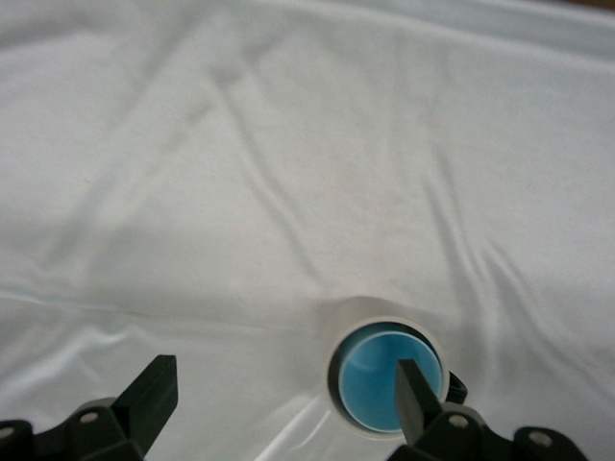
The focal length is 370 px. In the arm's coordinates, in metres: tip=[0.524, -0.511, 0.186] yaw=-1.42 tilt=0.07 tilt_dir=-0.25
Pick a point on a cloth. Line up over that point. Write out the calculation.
Cloth: pixel (225, 168)
Going straight down, the gripper lands at: (295, 294)
Offset right in the picture ≈ -0.063 m
Offset up in the picture ≈ 0.120 m
Picture right, in the arm's axes = (cos(yaw), sin(yaw)) = (cos(-1.42), sin(-1.42)) = (0.150, -0.989)
Picture up, in the arm's axes = (-sin(yaw), cos(yaw)) = (0.989, 0.150)
Move = offset right * picture right + offset up * picture up = -0.063 * (0.150, -0.989) + 0.120 * (0.989, 0.150) = (0.109, 0.080) m
New position = tip + move = (0.524, -0.511) + (0.109, 0.080) = (0.633, -0.431) m
Length of the move = sqrt(0.109^2 + 0.080^2) = 0.135 m
Already lined up (within 0.02 m)? 0.135 >= 0.02, so no
